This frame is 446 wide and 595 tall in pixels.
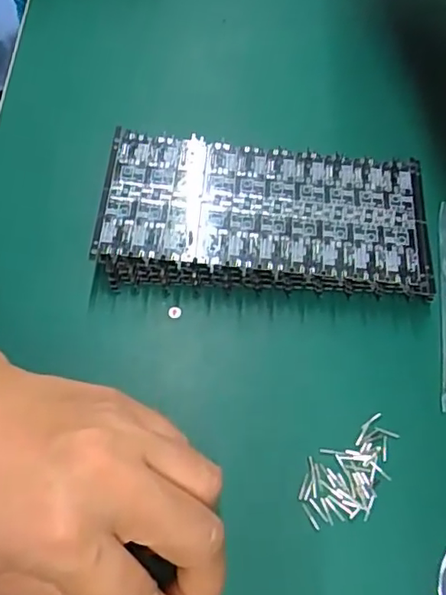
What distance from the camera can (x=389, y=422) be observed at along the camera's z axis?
0.28 m

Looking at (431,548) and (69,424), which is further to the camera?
(431,548)

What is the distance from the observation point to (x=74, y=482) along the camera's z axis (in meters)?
0.20

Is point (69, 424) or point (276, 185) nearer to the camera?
point (69, 424)

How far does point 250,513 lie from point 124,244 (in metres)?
0.14

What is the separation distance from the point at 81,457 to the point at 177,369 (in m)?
0.09

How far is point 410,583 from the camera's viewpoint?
253mm

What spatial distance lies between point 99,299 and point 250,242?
3.28 inches

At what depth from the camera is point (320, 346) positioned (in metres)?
0.30

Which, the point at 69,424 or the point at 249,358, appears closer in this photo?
the point at 69,424

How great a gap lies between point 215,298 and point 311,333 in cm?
5.3

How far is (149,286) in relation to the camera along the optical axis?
0.30m

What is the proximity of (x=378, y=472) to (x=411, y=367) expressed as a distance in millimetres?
55

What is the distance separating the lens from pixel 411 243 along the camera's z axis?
0.981 ft

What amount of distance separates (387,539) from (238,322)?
0.393 ft

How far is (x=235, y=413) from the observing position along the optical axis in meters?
0.28

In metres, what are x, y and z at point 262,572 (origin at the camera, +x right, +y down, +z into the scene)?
(0.017, 0.116, 0.254)

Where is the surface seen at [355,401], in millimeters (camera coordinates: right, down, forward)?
(63, 50, 285)

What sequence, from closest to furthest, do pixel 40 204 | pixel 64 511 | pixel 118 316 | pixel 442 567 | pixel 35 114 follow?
pixel 64 511
pixel 442 567
pixel 118 316
pixel 35 114
pixel 40 204

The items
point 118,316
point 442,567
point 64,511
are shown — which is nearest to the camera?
point 64,511

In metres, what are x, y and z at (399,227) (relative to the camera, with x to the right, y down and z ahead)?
(0.091, -0.036, 0.303)

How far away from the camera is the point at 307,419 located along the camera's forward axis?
278 millimetres

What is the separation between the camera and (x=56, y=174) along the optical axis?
2.111 feet
